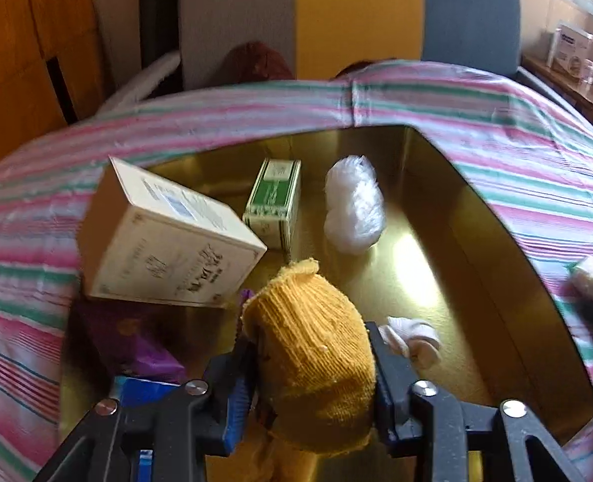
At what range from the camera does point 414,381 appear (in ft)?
0.26

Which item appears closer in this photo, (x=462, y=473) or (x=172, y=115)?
(x=462, y=473)

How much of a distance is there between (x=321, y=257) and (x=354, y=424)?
0.15 metres

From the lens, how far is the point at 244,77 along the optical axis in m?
0.76

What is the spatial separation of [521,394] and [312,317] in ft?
0.55

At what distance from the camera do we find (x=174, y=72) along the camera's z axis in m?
0.83

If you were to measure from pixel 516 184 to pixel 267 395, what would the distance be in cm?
35.3

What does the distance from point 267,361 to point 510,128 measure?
1.570ft

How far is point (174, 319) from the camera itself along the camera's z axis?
7.73 inches

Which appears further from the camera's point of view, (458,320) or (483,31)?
(483,31)

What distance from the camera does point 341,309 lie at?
9.4cm

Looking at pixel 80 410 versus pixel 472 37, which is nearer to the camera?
pixel 80 410

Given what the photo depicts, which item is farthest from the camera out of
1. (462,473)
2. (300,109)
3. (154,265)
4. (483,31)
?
(483,31)

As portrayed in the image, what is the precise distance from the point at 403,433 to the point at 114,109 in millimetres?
736

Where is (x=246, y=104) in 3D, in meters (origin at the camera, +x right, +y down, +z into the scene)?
(-0.073, -0.197, 0.410)

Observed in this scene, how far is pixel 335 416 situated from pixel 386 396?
17 mm

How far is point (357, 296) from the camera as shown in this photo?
20.5 cm

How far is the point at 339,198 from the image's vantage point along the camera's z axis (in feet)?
0.70

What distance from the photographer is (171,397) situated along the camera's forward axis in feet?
0.23

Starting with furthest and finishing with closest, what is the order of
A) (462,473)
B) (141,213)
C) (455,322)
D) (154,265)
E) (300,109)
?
(300,109), (455,322), (154,265), (141,213), (462,473)

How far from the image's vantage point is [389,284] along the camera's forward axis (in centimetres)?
20.9

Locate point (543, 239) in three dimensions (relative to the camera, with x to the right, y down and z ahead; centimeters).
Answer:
(24.2, -0.3, 23.2)

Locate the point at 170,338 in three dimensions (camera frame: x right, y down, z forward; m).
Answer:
(-0.085, 0.065, 0.187)
